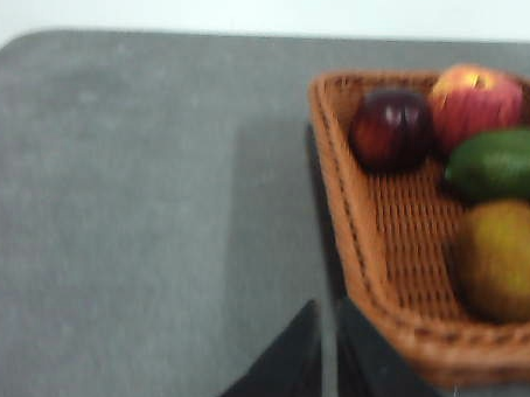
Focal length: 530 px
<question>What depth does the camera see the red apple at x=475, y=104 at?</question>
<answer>38 cm</answer>
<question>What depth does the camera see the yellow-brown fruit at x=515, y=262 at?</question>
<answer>26 cm</answer>
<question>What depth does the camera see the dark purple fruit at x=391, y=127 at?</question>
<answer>37 cm</answer>
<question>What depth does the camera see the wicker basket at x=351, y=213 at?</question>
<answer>27 cm</answer>
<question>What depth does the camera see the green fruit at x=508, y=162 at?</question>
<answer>34 cm</answer>
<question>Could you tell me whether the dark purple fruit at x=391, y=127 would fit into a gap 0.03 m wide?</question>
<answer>no</answer>
